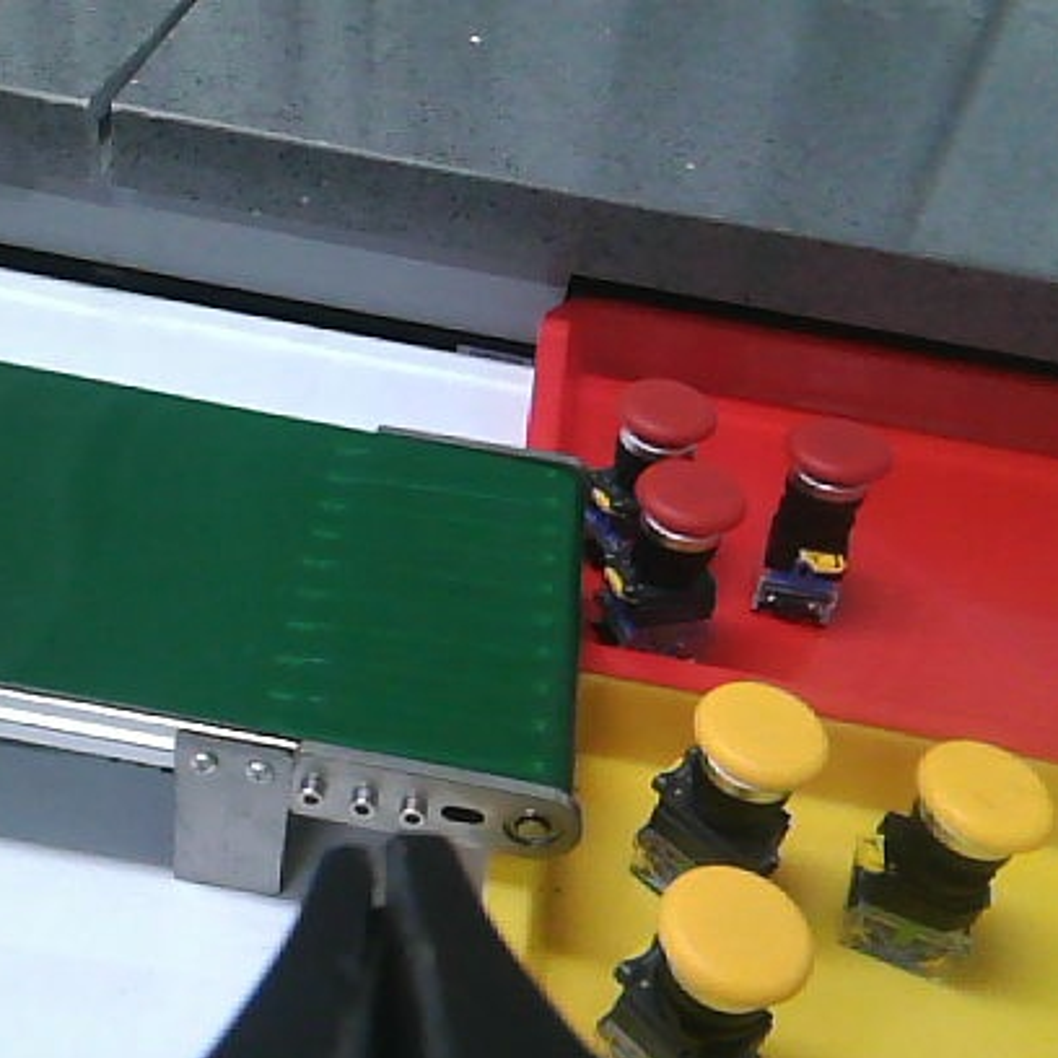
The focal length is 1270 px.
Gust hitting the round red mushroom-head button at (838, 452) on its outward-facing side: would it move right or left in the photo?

left

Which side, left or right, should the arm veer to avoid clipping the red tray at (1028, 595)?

left

